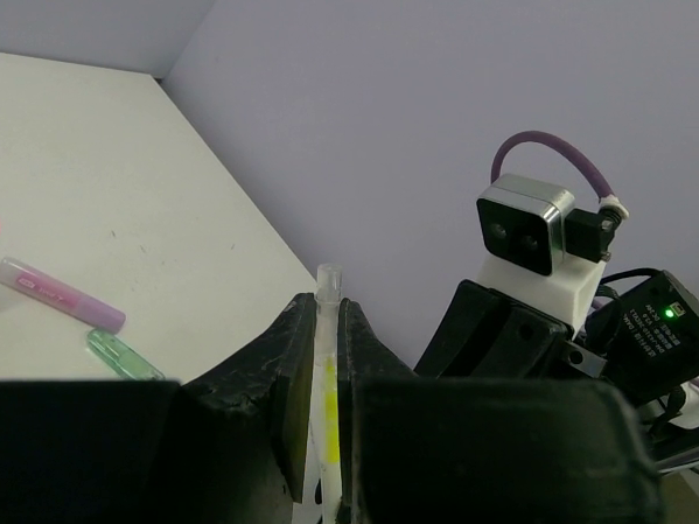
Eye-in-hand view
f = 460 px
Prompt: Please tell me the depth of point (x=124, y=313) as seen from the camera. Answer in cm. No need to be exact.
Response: 48 cm.

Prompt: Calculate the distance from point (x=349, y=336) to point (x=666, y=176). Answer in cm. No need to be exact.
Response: 65 cm.

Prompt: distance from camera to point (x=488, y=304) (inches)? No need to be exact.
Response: 9 in.

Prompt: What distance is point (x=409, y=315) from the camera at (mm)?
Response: 777 mm.

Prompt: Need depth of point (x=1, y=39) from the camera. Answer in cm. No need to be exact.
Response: 57 cm.

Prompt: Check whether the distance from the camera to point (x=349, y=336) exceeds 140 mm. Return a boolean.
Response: False

